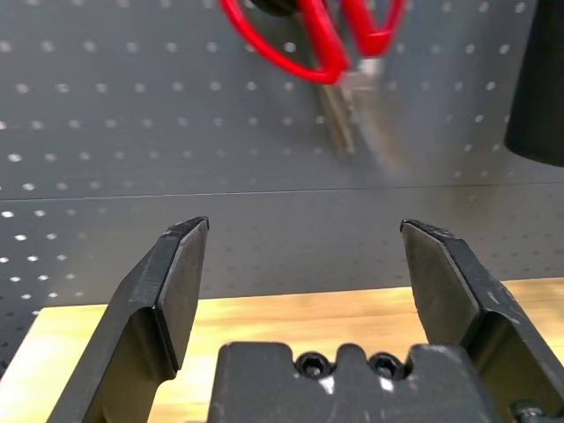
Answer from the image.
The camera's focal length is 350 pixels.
From the camera, how far is the scissors seen at x=300, y=35?
(A) 4.3 inches
(B) 8.4 inches
B
Estimate the distance between the camera and point x=310, y=186.
(A) 6.2 inches
(B) 10.9 inches
B
Next: point x=555, y=175 or point x=33, y=22, which is closer to the camera?
(A) point x=555, y=175
(B) point x=33, y=22
B
Along the camera's viewing axis, how much farther is point x=276, y=308 than point x=514, y=396?
(A) 16.0 inches
(B) 6.9 inches
(C) 10.5 inches
(D) 24.4 inches
C
